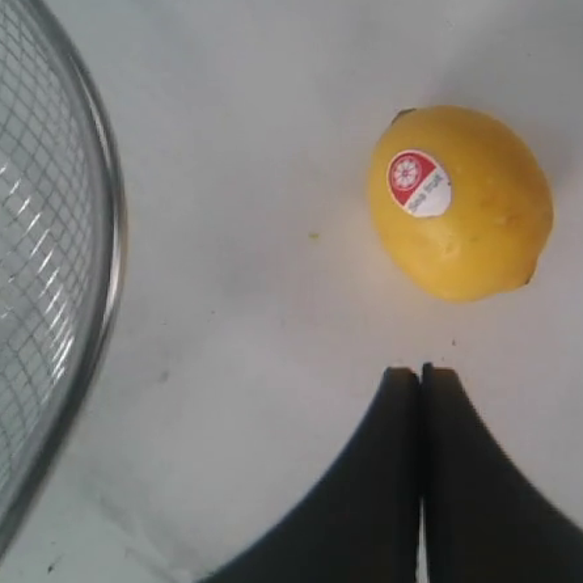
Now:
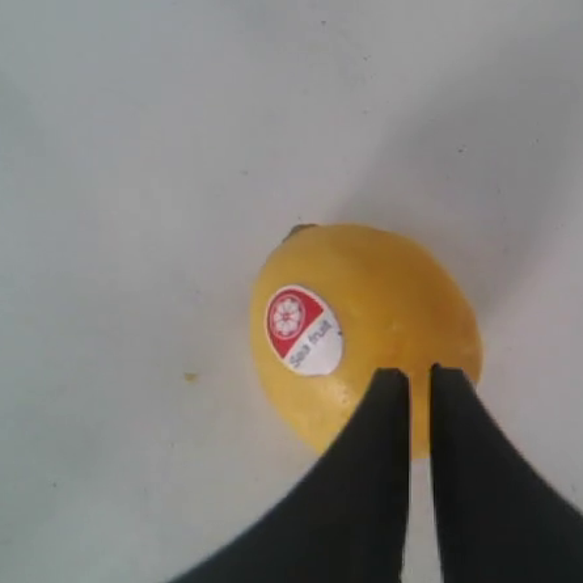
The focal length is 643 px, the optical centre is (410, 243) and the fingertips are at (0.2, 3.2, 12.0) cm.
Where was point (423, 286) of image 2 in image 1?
[512, 152]
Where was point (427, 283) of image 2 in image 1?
[514, 151]
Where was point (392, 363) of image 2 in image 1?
[488, 208]
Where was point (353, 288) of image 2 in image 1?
[458, 150]
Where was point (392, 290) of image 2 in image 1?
[488, 153]
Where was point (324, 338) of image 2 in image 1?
[436, 188]
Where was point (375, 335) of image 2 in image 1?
[475, 186]
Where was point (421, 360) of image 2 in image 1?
[509, 209]
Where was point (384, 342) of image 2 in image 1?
[482, 192]
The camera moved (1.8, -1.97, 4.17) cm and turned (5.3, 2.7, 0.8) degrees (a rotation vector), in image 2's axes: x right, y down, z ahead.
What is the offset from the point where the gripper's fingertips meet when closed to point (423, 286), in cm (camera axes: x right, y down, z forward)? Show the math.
Match in image 1: (512, 152)
Lens distortion: small
Without the rotation = (512, 152) rotated by (-5.3, -2.7, -0.8) degrees = (480, 211)
Shift in y = 211 - 286 = -75 px
Pixels from centre = 211 - 243 = -32 px
Depth = (focal length × move down - pixels from centre × move ahead) / shift = (643 × (-1.97) - (-32) × 4.17) / (-75) = (-1266.71 - (-133.44)) / (-75) = -1133.27 / (-75) = 15.1 cm
Right of the camera = (x - centre x) × depth / focal length = (423 - 410) × 15.1 / 643 = 0.3 cm
Down from the camera = (y - centre y) × depth / focal length = (286 - 243) × 15.1 / 643 = 1.0 cm
Offset = (right, down, depth) - fingertips = (0.3, 1.0, 15.1) - (0.2, 3.2, 12.0) = (0.1, -2.2, 3.1) cm
Between the fingers? no
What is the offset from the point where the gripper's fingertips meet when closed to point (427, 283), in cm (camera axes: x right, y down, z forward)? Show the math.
Match in image 1: (514, 151)
Lens distortion: small
Without the rotation = (514, 151) rotated by (-5.3, -2.7, -0.8) degrees = (481, 210)
Shift in y = 210 - 283 = -73 px
Pixels from centre = 210 - 243 = -33 px
Depth = (focal length × move down - pixels from centre × move ahead) / shift = (643 × (-1.97) - (-33) × 4.17) / (-73) = (-1266.71 - (-137.61)) / (-73) = -1129.1 / (-73) = 15.5 cm
Right of the camera = (x - centre x) × depth / focal length = (427 - 410) × 15.5 / 643 = 0.4 cm
Down from the camera = (y - centre y) × depth / focal length = (283 - 243) × 15.5 / 643 = 1.0 cm
Offset = (right, down, depth) - fingertips = (0.4, 1.0, 15.5) - (0.2, 3.2, 12.0) = (0.2, -2.2, 3.5) cm
Between the fingers? no
